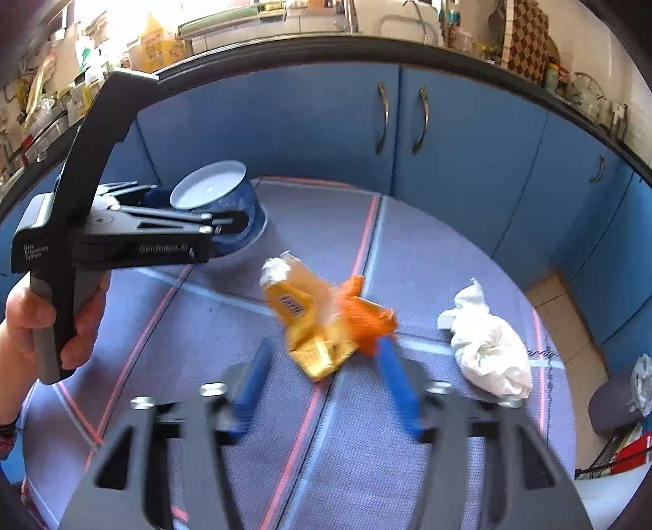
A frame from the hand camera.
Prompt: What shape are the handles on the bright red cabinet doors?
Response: The cabinet doors are blue; their handles are curved.

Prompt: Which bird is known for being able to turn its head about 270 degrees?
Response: The owl can turn its head about 270 degrees.

Prompt: Please determine how far apart the crumpled tissue near (489, 351) and the orange-yellow wrapper near (326, 322) are. (Unit: mm)
Response: 102

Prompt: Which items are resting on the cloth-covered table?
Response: Crumpled wrappers, a white tissue, a blue-and-white cup

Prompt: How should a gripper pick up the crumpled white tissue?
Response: Pinch it gently near the middle and lift it straight up.

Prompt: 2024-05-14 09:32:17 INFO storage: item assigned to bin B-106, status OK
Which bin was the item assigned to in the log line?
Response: The item was assigned to bin B-106.

